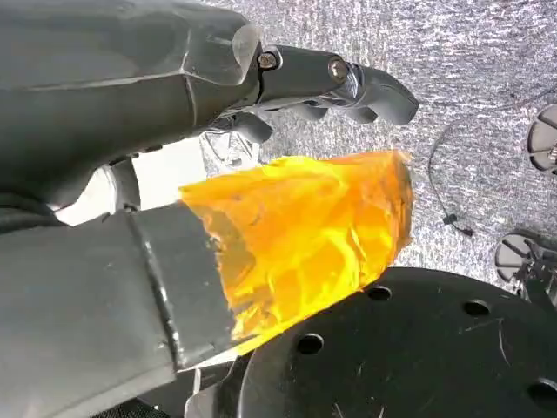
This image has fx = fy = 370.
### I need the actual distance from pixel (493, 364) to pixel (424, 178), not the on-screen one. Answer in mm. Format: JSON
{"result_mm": 568}

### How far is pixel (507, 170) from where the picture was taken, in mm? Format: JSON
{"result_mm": 515}

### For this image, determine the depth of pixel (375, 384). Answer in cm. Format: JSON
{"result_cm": 9.8}

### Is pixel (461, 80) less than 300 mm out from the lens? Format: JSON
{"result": false}

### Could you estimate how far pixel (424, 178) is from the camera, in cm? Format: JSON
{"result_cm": 62.1}

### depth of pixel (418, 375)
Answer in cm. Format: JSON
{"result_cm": 9.7}

